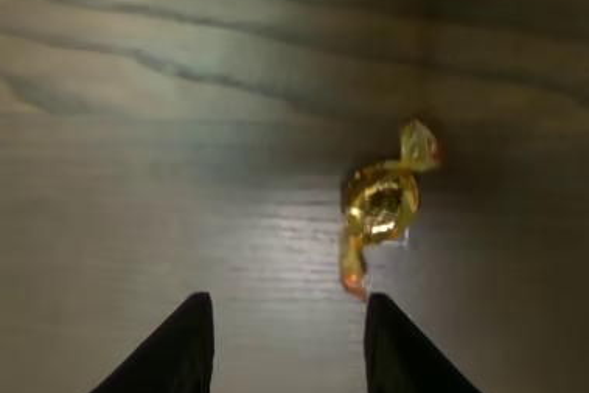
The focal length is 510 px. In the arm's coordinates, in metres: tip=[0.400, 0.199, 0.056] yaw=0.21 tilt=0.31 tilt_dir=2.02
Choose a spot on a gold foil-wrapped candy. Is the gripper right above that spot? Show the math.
Gold foil-wrapped candy: pixel (379, 188)
Spot straight below the gripper: (314, 190)
Gap right in the image ≈ 0.019 m
Gap up in the image ≈ 0.005 m
Image right, in the arm's axes = (cos(yaw), sin(yaw)) = (cos(0.21), sin(0.21)) = (0.978, 0.208)
Image up, in the arm's axes = (-sin(yaw), cos(yaw)) = (-0.208, 0.978)
Move = gap right × image right + gap up × image up = 0.019 × (0.978, 0.208) + 0.005 × (-0.208, 0.978) = (0.018, 0.009) m
New position = tip + move = (0.400, 0.199) + (0.018, 0.009) = (0.418, 0.208) m
Distance to move = √(0.018² + 0.009²) = 0.02012 m
Lined up (within 0.02 m)? 0.02012 ≥ 0.02, so no
